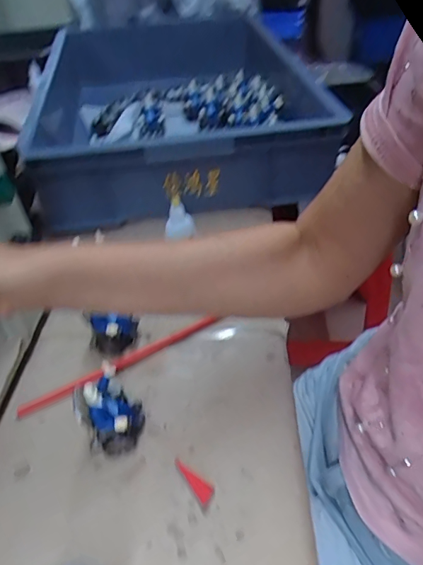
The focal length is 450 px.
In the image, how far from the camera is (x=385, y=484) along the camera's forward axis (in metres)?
0.368

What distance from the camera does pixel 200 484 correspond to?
1.152ft

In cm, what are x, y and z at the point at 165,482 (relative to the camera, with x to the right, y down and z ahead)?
(-3.6, 15.8, 35.7)

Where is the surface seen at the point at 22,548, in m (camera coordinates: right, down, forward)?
(-0.135, 0.189, 0.321)

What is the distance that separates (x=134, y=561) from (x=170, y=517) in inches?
1.47

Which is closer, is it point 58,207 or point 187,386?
point 187,386

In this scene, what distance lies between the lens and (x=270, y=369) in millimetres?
430

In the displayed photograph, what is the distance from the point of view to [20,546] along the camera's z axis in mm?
323

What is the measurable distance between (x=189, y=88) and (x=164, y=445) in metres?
0.681

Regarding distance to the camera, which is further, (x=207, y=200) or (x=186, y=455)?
(x=207, y=200)

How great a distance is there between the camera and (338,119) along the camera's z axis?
1.870ft

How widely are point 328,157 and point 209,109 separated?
0.296 metres

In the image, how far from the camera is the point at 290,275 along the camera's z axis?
1.136 feet

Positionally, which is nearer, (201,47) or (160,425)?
(160,425)

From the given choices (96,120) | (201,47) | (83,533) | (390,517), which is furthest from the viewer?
(201,47)

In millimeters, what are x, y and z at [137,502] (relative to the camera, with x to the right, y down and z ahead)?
(-57, 169, 347)

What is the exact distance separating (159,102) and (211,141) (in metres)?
0.307

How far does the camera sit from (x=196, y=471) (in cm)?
35.9

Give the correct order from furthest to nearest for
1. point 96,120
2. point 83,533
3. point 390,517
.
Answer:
point 96,120 → point 390,517 → point 83,533

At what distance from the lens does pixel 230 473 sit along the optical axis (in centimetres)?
35.4

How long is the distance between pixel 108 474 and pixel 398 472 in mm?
223

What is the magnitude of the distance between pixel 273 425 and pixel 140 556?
142 mm

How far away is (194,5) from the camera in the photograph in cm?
110.5
